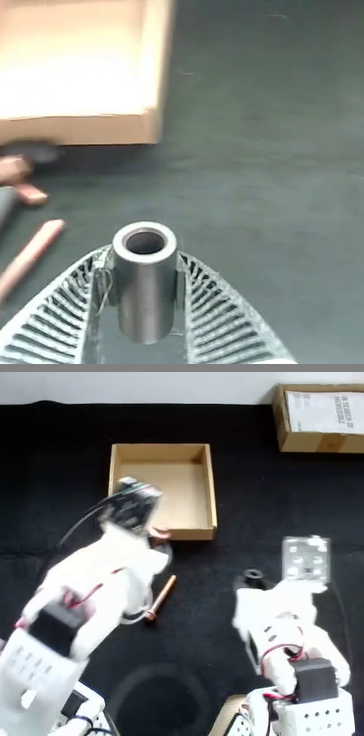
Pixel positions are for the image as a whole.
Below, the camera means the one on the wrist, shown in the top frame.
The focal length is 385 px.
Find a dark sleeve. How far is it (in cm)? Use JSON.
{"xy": [145, 290], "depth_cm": 11.5}
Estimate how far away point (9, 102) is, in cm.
31.0
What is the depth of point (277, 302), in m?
0.226
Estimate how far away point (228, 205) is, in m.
0.255
